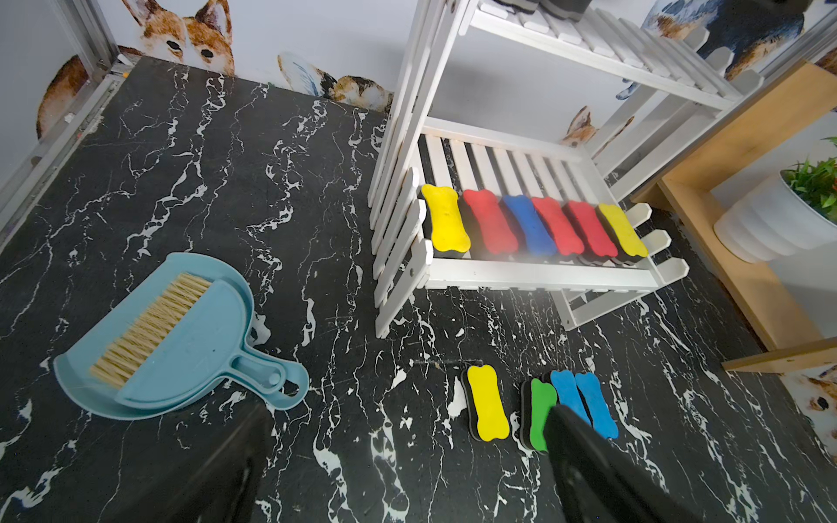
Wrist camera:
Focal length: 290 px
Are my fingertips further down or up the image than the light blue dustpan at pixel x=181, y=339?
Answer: down
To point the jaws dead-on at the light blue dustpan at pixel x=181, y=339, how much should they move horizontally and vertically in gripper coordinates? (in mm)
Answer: left: 213 millimeters, down: 101 millimeters
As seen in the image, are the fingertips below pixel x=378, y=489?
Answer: no
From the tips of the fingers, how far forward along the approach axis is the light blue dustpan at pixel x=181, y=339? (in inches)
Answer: around 5.8 inches
